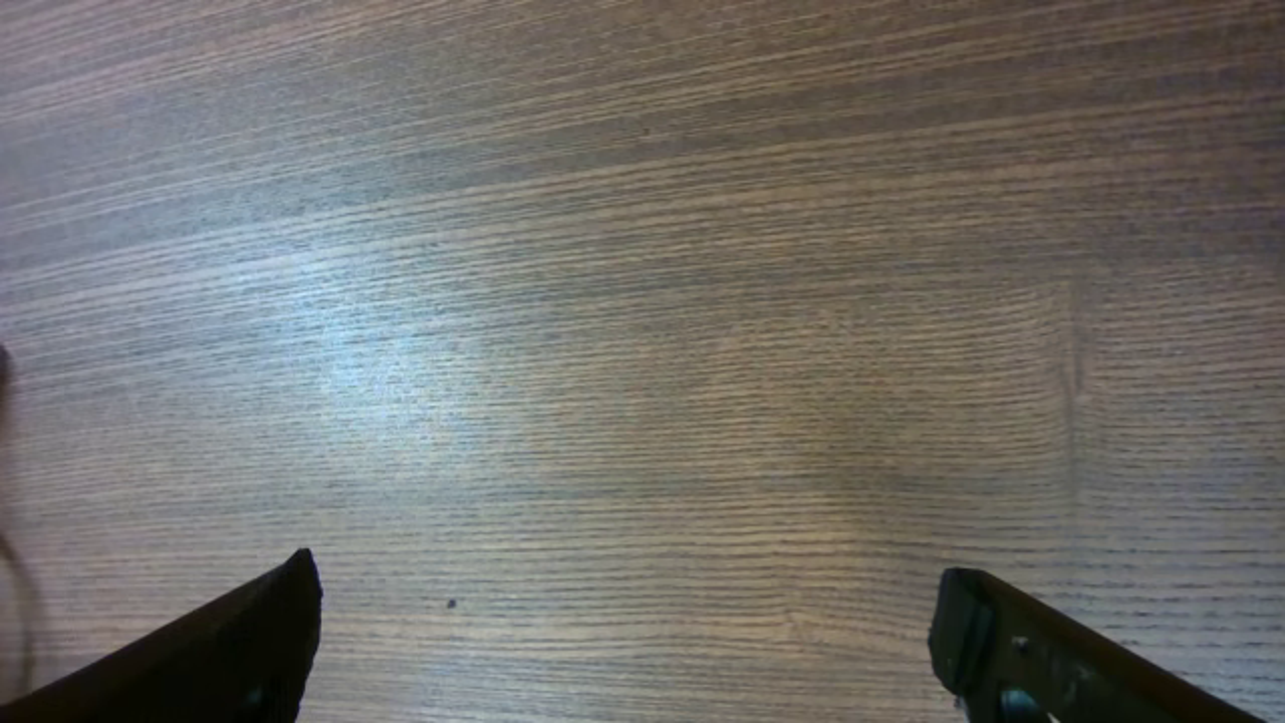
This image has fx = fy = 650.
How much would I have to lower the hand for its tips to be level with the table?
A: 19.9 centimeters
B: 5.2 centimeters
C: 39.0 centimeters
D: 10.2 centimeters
D
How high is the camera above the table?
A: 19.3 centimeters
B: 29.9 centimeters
A
